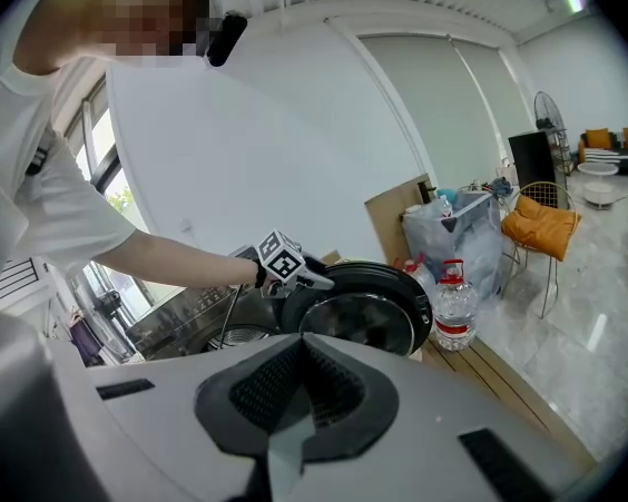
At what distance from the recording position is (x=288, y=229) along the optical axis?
126.0 cm

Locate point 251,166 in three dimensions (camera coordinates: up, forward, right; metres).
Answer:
(0.627, 1.123, -0.458)

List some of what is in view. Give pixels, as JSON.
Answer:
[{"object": "door", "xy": [368, 312]}]

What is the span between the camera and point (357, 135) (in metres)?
1.130

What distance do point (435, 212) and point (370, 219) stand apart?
510mm

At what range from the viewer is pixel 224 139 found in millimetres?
1050

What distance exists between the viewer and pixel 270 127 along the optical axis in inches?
41.82

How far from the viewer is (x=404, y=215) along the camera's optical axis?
1189mm

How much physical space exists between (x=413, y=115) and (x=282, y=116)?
1.269 m

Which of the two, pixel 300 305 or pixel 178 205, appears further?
pixel 178 205

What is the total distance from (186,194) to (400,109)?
74.24 inches

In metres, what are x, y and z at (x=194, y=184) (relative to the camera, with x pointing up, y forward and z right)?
(0.534, 1.110, -0.942)

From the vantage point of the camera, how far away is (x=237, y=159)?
1101mm

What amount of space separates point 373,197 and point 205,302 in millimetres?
1262

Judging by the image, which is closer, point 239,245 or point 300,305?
point 300,305

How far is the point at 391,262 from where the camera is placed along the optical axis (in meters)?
1.388

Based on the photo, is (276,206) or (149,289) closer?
(276,206)

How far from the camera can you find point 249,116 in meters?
1.023
